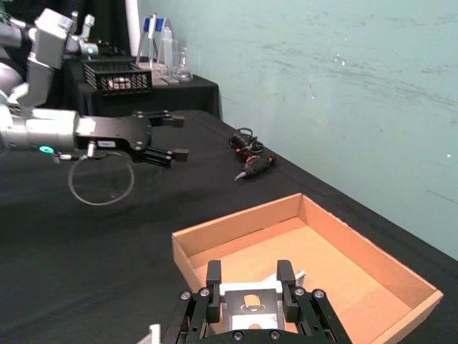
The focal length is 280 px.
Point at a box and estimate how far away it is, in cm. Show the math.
Pixel: (381, 300)
Endpoints: (195, 226), (436, 304)
Span in pixels = sqrt((436 - 195)^2 + (304 - 226)^2) = 253 px
Actual span: about 25.7 cm
Depth = focal length * actual span / span in pixels = 280 * 25.7 / 253 = 28.4 cm
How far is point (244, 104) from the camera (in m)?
1.216
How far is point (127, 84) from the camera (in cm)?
112.2
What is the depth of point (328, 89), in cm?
82.2
